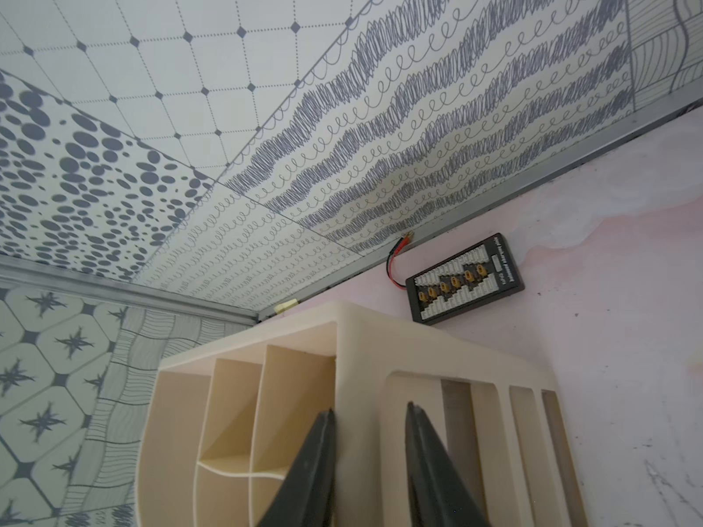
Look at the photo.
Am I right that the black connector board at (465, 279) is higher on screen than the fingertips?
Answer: Yes
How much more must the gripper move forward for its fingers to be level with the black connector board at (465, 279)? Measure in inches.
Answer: About 10.1 inches
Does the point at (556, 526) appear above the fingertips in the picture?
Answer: No
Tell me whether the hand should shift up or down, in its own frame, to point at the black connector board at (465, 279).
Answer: Down
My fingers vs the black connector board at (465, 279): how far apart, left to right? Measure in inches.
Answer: Right by 4.7 inches
